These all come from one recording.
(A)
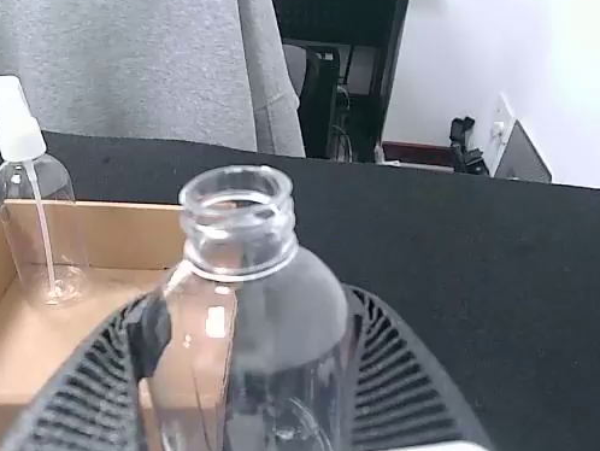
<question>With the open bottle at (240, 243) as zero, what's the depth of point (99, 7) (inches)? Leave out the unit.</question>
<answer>18.0</answer>
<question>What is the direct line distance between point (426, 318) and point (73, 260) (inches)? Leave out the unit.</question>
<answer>8.8</answer>
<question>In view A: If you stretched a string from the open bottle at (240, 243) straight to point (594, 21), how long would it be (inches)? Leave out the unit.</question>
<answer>45.9</answer>
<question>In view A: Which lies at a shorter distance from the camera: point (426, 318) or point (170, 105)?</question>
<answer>point (426, 318)</answer>
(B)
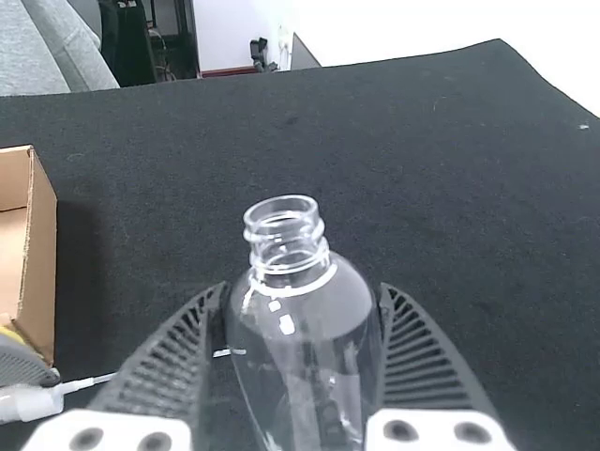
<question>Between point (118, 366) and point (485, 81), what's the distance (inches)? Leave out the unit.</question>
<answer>16.7</answer>
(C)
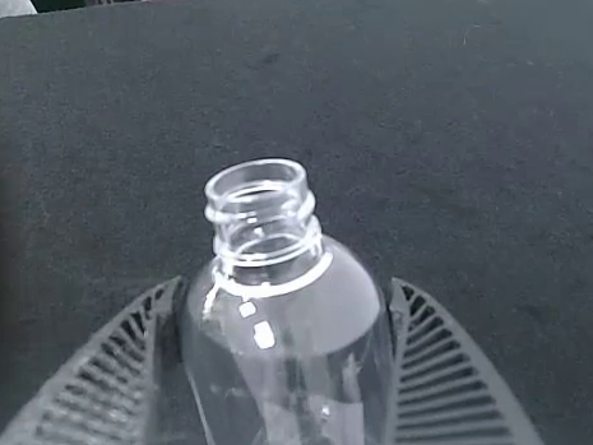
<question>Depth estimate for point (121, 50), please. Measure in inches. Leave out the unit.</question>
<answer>15.5</answer>
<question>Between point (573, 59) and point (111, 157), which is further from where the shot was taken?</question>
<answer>point (573, 59)</answer>
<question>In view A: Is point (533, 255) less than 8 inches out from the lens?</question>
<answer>No</answer>
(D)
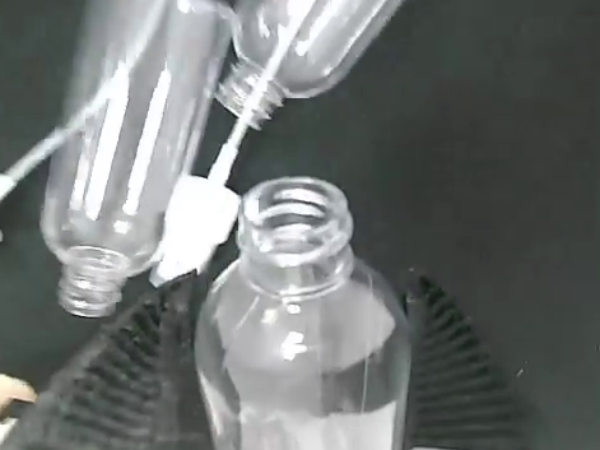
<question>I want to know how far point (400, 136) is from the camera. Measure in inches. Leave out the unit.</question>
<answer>9.0</answer>
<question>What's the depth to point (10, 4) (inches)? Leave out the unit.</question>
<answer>7.4</answer>
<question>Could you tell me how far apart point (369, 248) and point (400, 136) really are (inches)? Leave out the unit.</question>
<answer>1.8</answer>
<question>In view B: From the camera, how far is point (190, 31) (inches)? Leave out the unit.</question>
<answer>67.4</answer>
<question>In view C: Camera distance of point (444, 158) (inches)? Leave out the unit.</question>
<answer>13.3</answer>
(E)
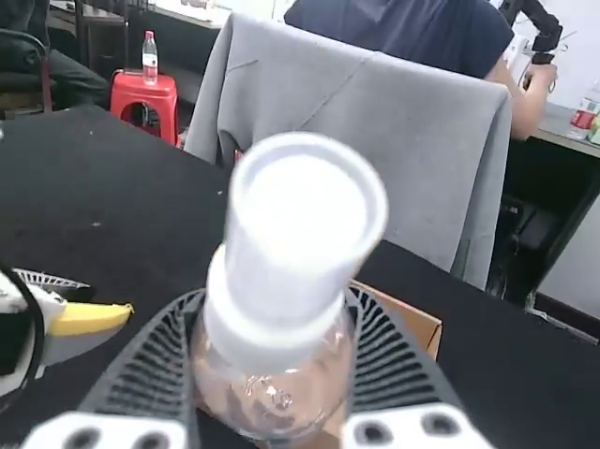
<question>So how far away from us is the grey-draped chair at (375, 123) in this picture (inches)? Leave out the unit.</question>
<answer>24.4</answer>
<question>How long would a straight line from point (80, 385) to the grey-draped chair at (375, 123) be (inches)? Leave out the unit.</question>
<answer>19.4</answer>
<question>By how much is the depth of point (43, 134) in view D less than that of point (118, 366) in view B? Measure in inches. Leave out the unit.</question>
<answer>1.6</answer>
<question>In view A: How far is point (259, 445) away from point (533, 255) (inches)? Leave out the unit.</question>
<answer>13.4</answer>
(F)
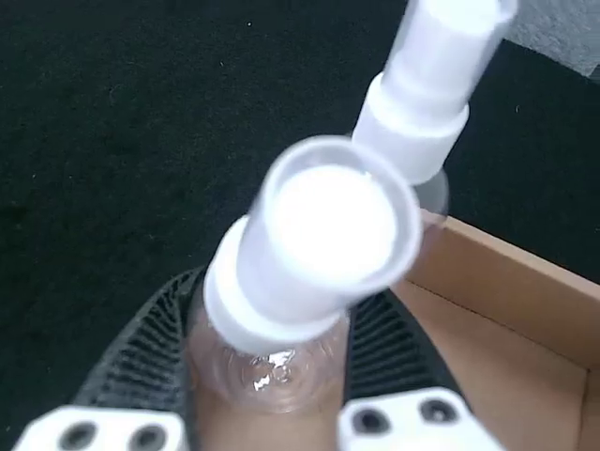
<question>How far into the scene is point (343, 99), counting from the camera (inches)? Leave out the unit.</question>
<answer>10.3</answer>
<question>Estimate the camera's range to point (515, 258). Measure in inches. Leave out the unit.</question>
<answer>6.6</answer>
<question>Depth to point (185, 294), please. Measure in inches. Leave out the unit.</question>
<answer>4.4</answer>
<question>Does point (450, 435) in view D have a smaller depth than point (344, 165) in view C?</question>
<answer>Yes</answer>
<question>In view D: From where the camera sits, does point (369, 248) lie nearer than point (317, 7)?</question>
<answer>No</answer>
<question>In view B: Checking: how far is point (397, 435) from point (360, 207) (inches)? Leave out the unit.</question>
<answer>10.1</answer>
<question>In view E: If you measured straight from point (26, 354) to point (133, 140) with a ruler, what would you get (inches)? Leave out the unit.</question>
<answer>19.4</answer>
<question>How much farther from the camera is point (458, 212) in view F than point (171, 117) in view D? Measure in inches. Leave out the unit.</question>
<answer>1.4</answer>
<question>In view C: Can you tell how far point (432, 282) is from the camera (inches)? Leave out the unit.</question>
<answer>11.2</answer>
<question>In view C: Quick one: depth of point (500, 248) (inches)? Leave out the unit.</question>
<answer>11.7</answer>
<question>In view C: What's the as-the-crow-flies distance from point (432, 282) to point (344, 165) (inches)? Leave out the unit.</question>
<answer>3.4</answer>
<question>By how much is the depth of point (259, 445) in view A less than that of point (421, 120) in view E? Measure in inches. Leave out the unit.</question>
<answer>19.3</answer>
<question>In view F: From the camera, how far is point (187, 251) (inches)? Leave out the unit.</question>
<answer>8.3</answer>
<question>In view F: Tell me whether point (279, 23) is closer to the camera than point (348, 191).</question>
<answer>No</answer>
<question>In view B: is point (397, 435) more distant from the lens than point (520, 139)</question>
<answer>No</answer>
